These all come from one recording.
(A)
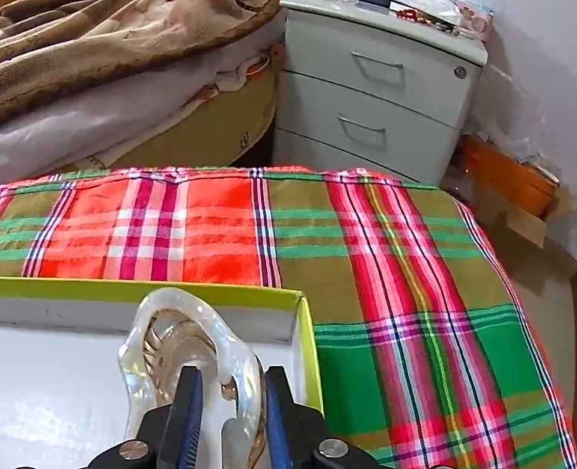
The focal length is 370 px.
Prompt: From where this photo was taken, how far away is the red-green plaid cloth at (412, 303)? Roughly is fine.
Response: Looking through the camera, the red-green plaid cloth at (412, 303) is about 19 cm away.

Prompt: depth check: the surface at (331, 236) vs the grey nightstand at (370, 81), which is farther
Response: For the surface at (331, 236) versus the grey nightstand at (370, 81), the deeper object is the grey nightstand at (370, 81).

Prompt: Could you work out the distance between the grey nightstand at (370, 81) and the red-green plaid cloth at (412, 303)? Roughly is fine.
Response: The straight-line distance between the grey nightstand at (370, 81) and the red-green plaid cloth at (412, 303) is 59 cm.

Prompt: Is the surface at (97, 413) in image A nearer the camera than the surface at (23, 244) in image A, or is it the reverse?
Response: The surface at (97, 413) in image A and the surface at (23, 244) in image A differ in depth, and the closer of them is the surface at (97, 413) in image A.

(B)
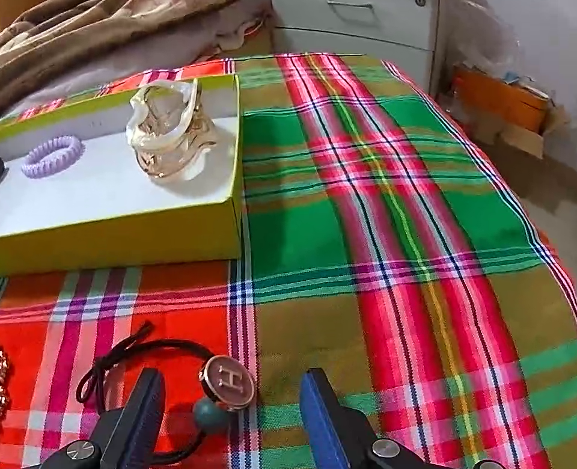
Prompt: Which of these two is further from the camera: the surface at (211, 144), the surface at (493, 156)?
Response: Between the surface at (493, 156) and the surface at (211, 144), the one that lies farther from the camera is the surface at (493, 156).

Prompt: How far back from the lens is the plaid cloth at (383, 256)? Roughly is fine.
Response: From the viewpoint of this photo, the plaid cloth at (383, 256) is 17 cm away.

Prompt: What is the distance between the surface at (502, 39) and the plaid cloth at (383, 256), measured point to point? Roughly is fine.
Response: As the crow flies, the surface at (502, 39) to the plaid cloth at (383, 256) is 106 cm.

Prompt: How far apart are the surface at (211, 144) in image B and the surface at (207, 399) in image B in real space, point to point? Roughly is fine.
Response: The distance separating the surface at (211, 144) in image B and the surface at (207, 399) in image B is roughly 17 cm.

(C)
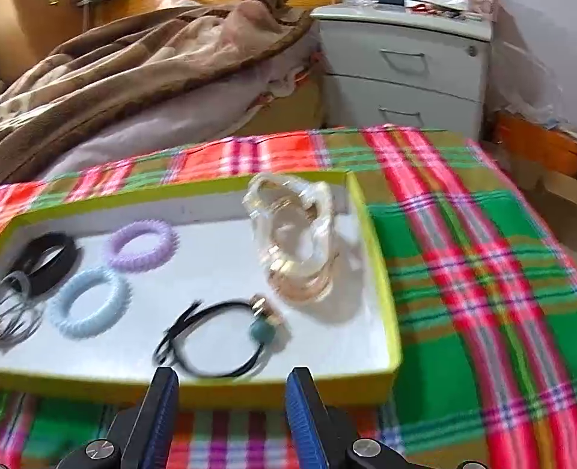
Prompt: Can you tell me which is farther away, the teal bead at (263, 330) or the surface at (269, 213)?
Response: Seen from the camera, of the teal bead at (263, 330) and the surface at (269, 213) the further one is the surface at (269, 213).

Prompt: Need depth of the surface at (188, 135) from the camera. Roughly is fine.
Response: The scene depth at the surface at (188, 135) is 61 cm.

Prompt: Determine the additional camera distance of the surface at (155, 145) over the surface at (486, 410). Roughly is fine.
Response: The depth of the surface at (155, 145) exceeds that of the surface at (486, 410) by 42 cm.

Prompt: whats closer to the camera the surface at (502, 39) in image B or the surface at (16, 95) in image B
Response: Of the surface at (502, 39) in image B and the surface at (16, 95) in image B, the one in front from the camera's view is the surface at (16, 95) in image B.

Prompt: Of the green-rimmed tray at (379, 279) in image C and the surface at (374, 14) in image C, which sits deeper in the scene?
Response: Of the green-rimmed tray at (379, 279) in image C and the surface at (374, 14) in image C, the more distant from the viewpoint is the surface at (374, 14) in image C.

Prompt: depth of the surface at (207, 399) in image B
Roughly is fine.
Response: Measured from the camera, the surface at (207, 399) in image B is 11 cm away.

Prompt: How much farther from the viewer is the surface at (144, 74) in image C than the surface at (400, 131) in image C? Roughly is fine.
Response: Depth-wise, the surface at (144, 74) in image C exceeds the surface at (400, 131) in image C by 24 cm.

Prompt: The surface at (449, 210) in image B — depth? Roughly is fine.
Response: The surface at (449, 210) in image B sits 19 cm from the camera.

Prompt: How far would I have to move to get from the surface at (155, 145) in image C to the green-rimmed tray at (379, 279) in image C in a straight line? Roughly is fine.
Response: The distance from the surface at (155, 145) in image C to the green-rimmed tray at (379, 279) in image C is 50 cm.

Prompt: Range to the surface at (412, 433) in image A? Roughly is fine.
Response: The distance between the camera and the surface at (412, 433) in image A comes out to 14 cm.

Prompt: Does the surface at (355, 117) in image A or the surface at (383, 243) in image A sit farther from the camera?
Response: Between the surface at (355, 117) in image A and the surface at (383, 243) in image A, the greater distance from the camera belongs to the surface at (355, 117) in image A.

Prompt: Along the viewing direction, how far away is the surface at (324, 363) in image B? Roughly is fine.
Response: The scene depth at the surface at (324, 363) in image B is 13 cm.

